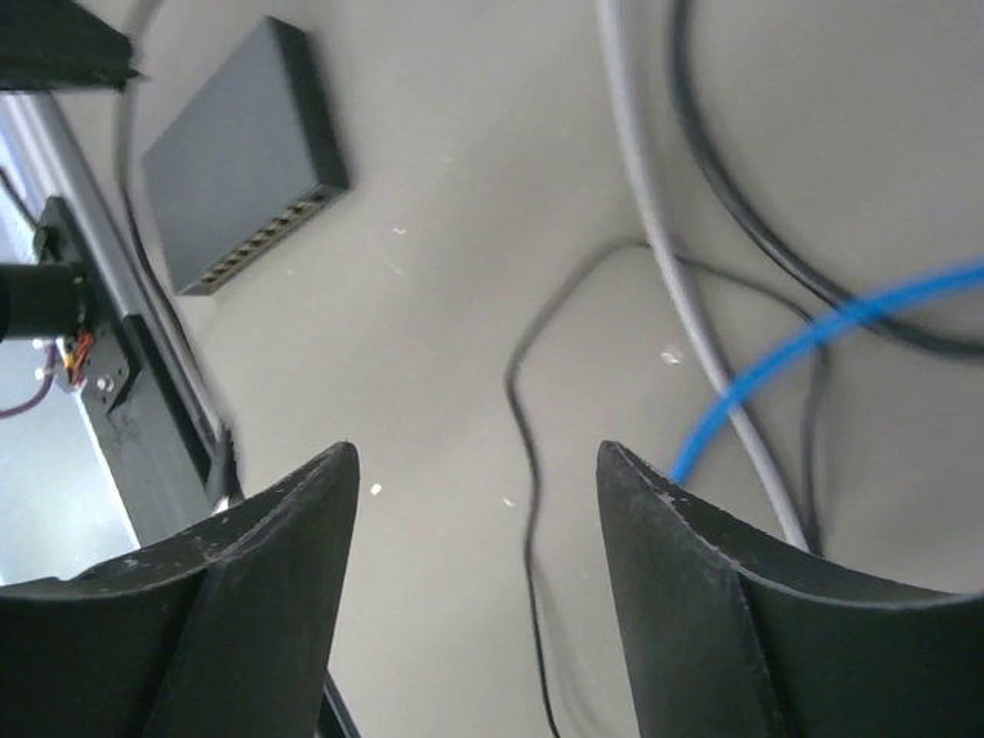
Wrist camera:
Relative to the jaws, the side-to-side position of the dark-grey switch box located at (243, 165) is 13.8 centimetres to the left.
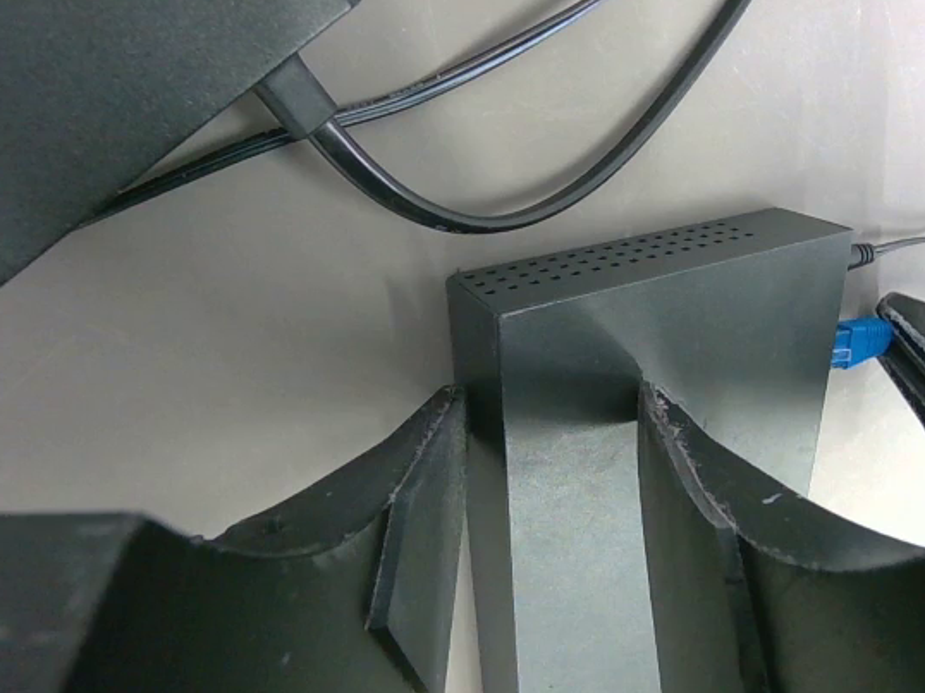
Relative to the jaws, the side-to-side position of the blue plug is 9.5 centimetres to the right.
